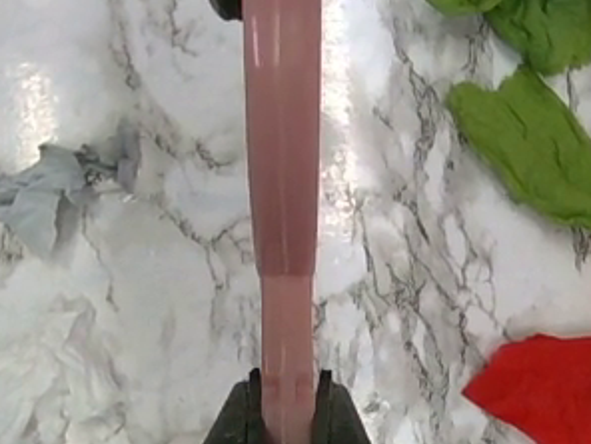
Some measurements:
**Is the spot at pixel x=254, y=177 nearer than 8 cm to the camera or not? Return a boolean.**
False

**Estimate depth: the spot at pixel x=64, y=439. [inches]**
13.9 in.

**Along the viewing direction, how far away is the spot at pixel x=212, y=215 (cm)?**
36.4 cm.

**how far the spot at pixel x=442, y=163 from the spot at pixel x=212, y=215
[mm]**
109 mm.

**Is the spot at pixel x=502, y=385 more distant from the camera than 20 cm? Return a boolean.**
True

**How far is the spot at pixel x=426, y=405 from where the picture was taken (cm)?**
35.7 cm.

